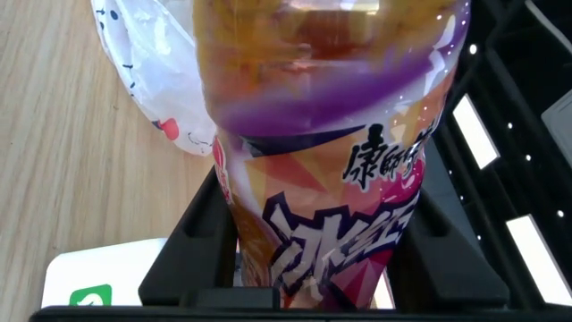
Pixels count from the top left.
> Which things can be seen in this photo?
Drink bottle, black gripper, white patterned item, white card with green symbol, wooden surface
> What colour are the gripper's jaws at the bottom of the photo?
Black
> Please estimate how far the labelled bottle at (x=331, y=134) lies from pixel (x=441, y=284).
4.2 centimetres.
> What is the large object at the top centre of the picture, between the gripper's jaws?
A drink bottle
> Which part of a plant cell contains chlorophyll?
The chloroplast
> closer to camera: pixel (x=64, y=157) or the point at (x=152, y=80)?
Pixel (x=64, y=157).
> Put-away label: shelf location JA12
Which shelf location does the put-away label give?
JA12
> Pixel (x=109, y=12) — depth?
17.8 centimetres.
